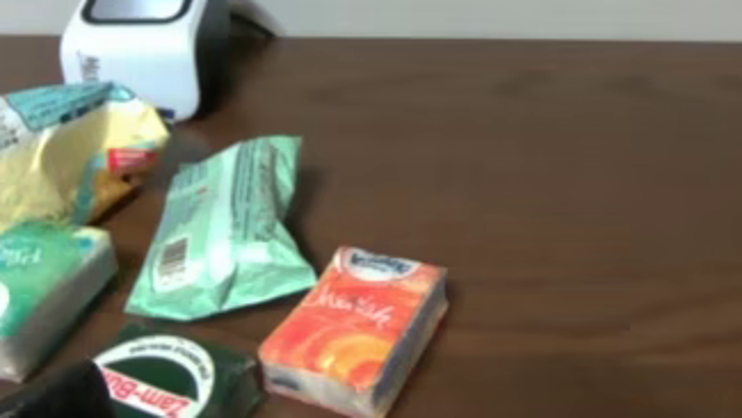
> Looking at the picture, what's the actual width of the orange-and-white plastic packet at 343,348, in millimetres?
52 mm
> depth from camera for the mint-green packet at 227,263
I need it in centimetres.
32.7 cm
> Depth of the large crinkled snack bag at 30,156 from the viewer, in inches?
14.0 in
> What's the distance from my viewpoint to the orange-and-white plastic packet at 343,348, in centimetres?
28.4 cm
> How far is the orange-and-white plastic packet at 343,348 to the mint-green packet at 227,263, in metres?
0.078 m
